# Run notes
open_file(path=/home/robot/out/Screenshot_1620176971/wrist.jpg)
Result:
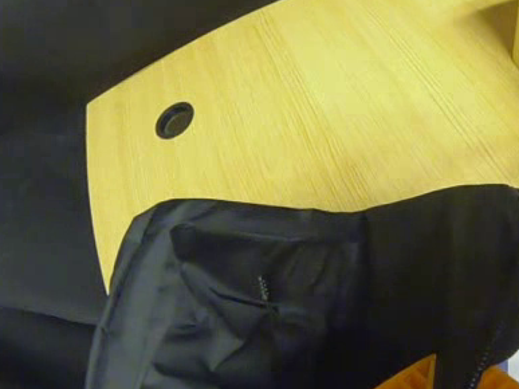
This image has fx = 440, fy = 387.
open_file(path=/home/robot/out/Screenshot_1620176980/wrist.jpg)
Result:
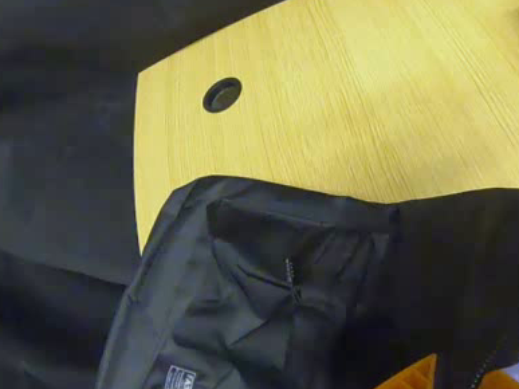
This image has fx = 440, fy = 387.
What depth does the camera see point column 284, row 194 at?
~38.7 cm

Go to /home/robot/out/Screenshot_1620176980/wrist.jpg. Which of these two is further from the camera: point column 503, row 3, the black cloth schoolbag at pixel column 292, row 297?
Point column 503, row 3

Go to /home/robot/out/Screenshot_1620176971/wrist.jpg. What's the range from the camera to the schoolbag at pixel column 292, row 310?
~32.6 cm

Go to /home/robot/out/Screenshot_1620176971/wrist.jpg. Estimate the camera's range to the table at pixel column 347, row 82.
~46.5 cm

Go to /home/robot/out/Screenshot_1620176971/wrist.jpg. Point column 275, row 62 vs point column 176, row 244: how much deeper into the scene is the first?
~13.9 cm

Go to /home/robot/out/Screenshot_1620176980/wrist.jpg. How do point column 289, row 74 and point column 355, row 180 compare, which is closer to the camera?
Point column 355, row 180

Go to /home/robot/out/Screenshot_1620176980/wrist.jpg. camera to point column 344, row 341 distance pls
~30.8 cm

